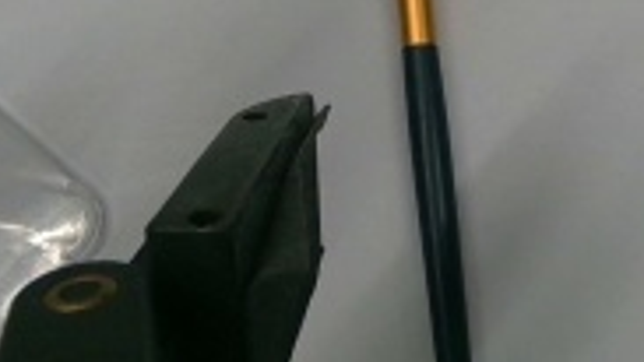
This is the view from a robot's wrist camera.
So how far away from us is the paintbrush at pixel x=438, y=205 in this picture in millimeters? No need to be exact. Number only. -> 152
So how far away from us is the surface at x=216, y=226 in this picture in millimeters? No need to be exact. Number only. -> 73
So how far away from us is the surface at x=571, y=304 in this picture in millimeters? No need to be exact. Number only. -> 148
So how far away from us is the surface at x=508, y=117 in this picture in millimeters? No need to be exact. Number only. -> 155
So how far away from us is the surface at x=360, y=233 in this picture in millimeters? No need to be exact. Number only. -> 158
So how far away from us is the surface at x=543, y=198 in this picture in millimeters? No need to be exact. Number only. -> 152
